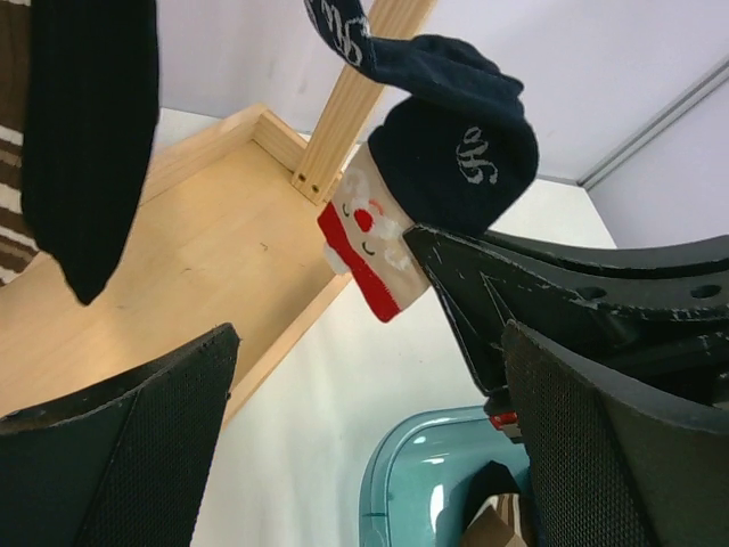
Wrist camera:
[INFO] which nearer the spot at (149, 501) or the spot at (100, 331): The spot at (149, 501).
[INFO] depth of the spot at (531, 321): 18.0 cm.
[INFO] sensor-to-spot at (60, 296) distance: 39.1 cm.
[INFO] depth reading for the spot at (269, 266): 50.4 cm.
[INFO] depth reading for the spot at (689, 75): 78.2 cm.
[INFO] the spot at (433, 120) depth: 18.8 cm.
